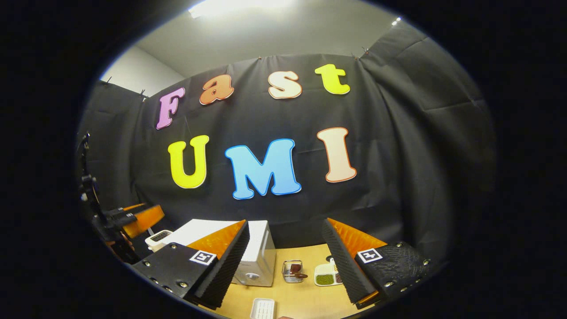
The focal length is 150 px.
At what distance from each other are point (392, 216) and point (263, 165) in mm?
817

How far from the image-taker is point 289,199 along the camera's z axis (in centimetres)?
67.6

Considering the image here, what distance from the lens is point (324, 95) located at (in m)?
0.691

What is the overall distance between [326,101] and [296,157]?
39.5 cm

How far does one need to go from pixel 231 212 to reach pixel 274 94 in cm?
74.9

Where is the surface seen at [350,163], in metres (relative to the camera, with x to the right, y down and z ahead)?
(0.341, 0.003, 0.677)

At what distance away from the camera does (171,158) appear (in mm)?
655

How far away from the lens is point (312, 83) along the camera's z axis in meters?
0.690

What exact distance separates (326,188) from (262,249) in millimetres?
443

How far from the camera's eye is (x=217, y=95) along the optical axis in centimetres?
67.2

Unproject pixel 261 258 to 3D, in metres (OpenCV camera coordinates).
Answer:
(-0.074, 0.346, 0.351)

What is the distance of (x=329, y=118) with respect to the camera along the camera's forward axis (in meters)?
0.689

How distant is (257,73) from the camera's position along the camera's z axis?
68.5 cm

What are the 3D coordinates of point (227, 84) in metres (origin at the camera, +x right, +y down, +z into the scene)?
(-0.339, -0.525, 0.675)

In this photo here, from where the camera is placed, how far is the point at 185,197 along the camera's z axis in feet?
2.147

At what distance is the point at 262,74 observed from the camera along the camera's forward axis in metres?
0.686

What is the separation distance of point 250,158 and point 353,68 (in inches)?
36.28

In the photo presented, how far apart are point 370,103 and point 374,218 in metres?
0.750
